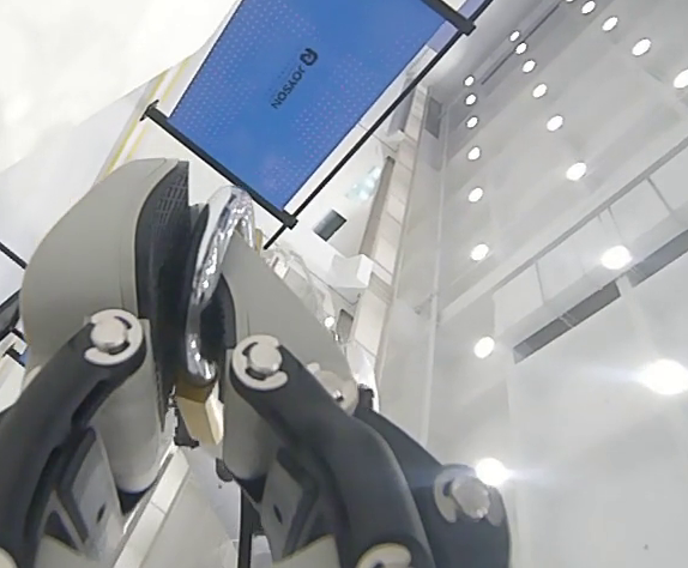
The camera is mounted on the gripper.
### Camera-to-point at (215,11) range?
58 centimeters.

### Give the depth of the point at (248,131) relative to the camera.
340 centimeters.

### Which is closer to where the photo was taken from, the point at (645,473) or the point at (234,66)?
The point at (234,66).

